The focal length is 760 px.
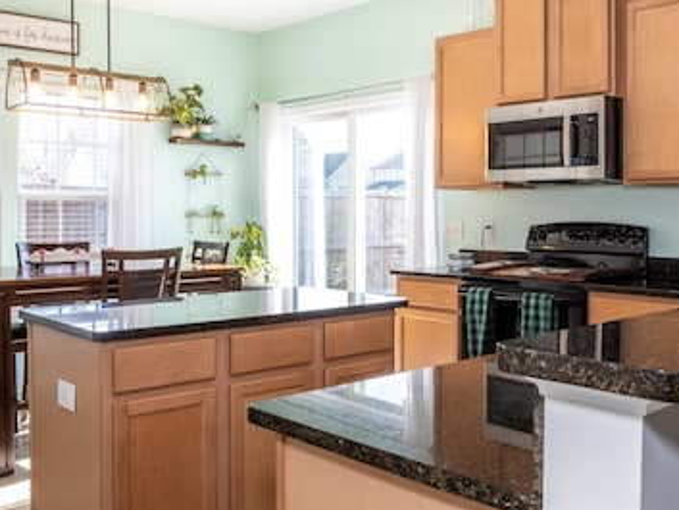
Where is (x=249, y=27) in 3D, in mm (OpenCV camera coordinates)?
(-731, -1839, 6151)

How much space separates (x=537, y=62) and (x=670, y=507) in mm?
3283

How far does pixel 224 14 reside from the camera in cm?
574

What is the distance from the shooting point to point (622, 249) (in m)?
3.90

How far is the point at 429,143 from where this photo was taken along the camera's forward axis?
4.81 metres

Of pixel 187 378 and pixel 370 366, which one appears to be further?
pixel 370 366

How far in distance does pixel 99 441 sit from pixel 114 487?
0.47 feet

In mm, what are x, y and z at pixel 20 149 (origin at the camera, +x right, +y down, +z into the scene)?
(-2163, -719, 5194)

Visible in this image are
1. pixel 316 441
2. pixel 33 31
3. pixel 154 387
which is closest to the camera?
pixel 316 441

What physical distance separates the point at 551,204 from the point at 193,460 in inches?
105

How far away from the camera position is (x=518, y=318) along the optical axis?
372cm

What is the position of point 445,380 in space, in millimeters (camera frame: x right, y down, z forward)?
(210, 247, 1510)

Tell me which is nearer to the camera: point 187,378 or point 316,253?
point 187,378

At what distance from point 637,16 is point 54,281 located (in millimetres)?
3005

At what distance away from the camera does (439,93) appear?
4.41 m

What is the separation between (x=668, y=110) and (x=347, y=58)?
8.63 feet

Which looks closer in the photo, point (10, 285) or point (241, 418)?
point (241, 418)

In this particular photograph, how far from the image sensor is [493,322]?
3817 millimetres

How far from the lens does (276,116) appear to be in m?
6.07

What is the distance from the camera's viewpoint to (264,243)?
241 inches

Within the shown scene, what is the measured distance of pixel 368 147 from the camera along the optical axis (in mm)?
5511

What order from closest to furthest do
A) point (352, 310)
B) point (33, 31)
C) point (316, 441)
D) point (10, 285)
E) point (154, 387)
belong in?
point (316, 441) → point (154, 387) → point (352, 310) → point (10, 285) → point (33, 31)

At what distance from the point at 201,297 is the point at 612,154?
6.62ft
